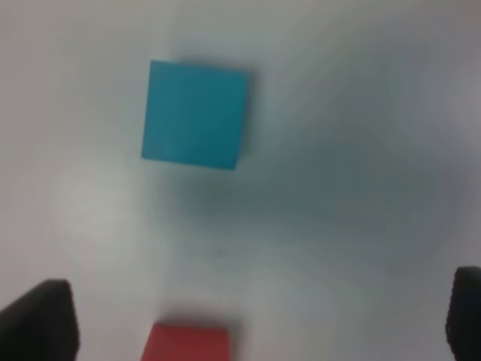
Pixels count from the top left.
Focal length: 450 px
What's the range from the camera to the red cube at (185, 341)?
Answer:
Around 21.6cm.
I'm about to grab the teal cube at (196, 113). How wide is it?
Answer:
Around 4.0cm.
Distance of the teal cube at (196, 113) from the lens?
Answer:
Around 18.3cm.
